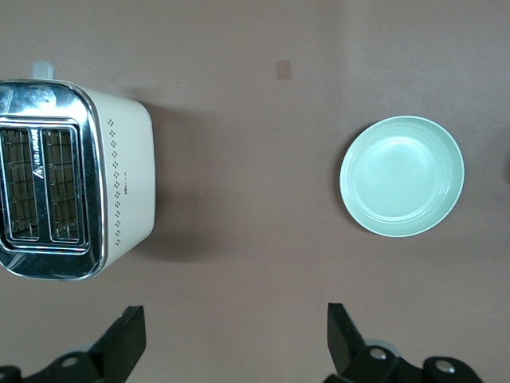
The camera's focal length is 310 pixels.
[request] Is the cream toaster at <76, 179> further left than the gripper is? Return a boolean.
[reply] True
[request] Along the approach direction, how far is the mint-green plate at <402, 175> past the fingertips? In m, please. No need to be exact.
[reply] 0.36 meters
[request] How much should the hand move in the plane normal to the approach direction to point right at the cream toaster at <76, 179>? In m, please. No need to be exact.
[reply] Left: 0.21 meters, up: 0.06 meters
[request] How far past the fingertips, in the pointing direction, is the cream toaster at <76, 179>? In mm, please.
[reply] 212 millimeters
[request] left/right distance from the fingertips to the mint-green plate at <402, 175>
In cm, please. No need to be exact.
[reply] Right: 25 centimeters
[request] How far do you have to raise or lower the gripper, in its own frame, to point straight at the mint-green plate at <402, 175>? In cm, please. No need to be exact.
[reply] Up: 6 centimeters
